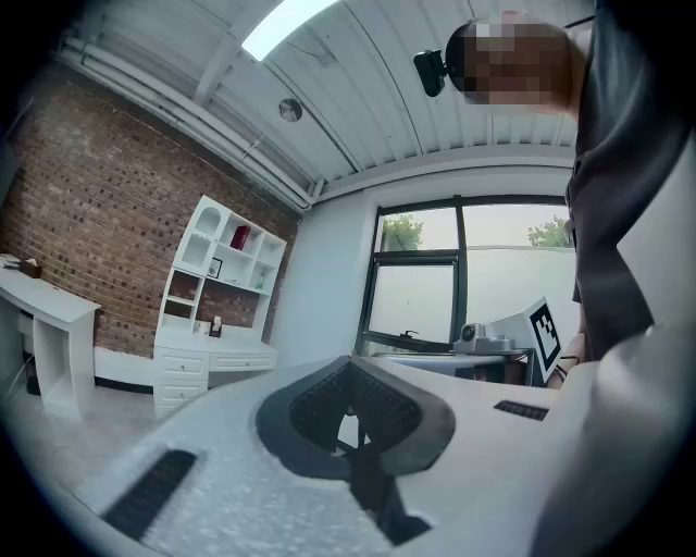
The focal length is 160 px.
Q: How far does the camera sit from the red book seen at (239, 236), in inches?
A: 58.3 in.
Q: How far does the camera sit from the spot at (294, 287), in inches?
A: 80.7 in.
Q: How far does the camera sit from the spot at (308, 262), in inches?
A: 80.8 in.
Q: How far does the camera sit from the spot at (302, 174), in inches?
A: 82.1 in.
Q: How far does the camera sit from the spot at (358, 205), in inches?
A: 75.6 in.
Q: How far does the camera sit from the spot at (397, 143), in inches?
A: 56.5 in.
